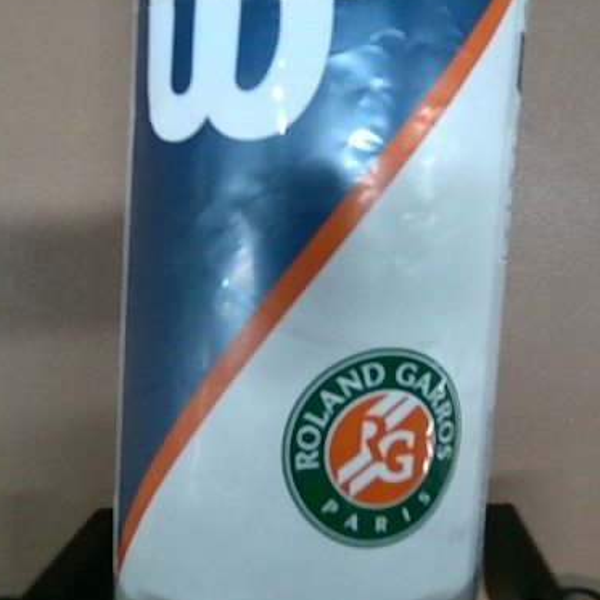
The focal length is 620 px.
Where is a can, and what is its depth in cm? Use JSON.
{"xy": [314, 226], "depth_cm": 9.4}
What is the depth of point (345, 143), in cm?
9.2
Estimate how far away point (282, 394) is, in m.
0.096
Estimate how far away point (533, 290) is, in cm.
16.3
